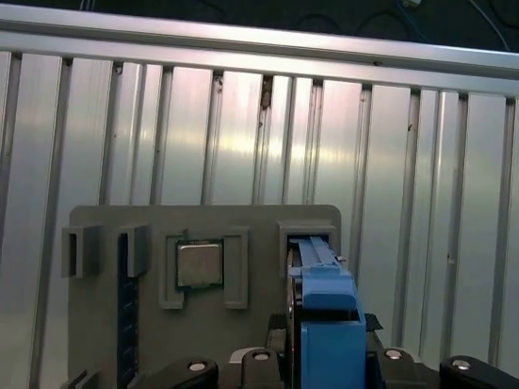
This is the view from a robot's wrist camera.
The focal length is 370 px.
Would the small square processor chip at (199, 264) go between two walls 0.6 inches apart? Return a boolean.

false

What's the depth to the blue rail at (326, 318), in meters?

I'd estimate 0.131 meters.

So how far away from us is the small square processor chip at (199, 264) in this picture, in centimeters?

Its depth is about 27.6 centimeters.

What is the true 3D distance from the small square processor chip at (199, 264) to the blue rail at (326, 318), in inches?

I get 6.6 inches.

